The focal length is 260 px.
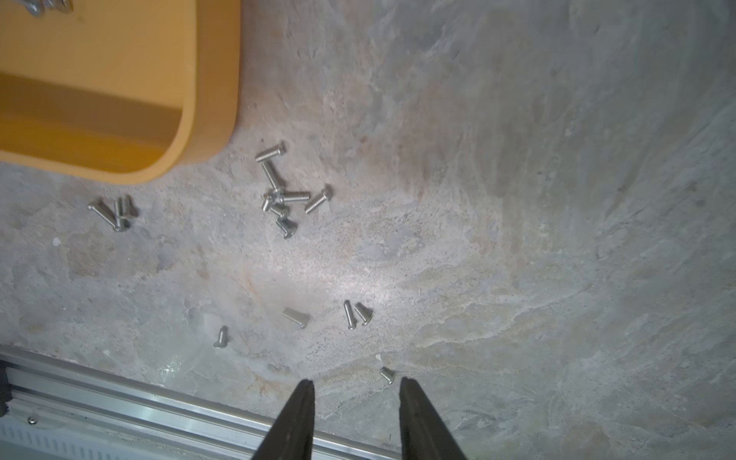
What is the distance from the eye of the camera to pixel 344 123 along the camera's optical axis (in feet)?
0.606

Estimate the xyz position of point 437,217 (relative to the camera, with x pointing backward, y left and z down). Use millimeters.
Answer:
(-197, -61, -18)

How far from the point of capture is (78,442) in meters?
0.305

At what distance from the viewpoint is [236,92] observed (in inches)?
6.92

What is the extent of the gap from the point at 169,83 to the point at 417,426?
0.244 m

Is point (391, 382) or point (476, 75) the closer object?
point (476, 75)

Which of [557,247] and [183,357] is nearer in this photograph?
[557,247]

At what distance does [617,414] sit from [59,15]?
0.531 m

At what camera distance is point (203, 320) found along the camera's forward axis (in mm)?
246

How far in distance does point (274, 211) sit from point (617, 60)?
0.244 m

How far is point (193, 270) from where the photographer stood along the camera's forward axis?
231 millimetres

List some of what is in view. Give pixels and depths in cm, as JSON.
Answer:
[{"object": "marbled desktop", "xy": [518, 199], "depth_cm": 18.8}]

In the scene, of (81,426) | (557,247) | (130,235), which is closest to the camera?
(557,247)

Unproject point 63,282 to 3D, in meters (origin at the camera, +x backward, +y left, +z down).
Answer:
(-0.249, 0.284, 0.035)

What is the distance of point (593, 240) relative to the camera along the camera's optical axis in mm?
191

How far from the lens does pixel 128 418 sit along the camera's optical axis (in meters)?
0.290

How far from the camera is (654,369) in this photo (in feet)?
0.710

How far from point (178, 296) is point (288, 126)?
179mm
